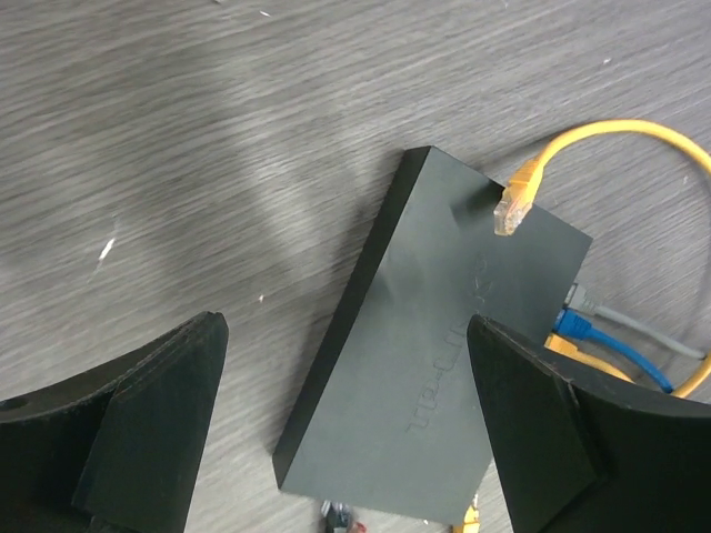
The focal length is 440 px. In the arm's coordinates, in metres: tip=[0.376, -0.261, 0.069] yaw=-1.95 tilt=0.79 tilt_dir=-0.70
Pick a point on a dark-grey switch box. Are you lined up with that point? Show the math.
Dark-grey switch box: at (383, 433)
Spot straight below the gripper: (313, 294)
Error right in the image ≈ 0.025 m
Error up in the image ≈ -0.061 m
Image right, in the arm's axes = (cos(yaw), sin(yaw)) = (cos(-1.95), sin(-1.95)) = (-0.370, -0.929)
Image up, in the arm's axes = (-sin(yaw), cos(yaw)) = (0.929, -0.370)
Move = error right × image right + error up × image up = 0.025 × (-0.370, -0.929) + (-0.061) × (0.929, -0.370) = (-0.066, -0.001) m
Target = tip + move = (0.376, -0.261) + (-0.066, -0.001) = (0.310, -0.262) m
Distance to move = √((-0.066)² + (-0.001)²) = 0.066 m
Lined up (within 0.02 m)? 0.066 ≥ 0.02, so no
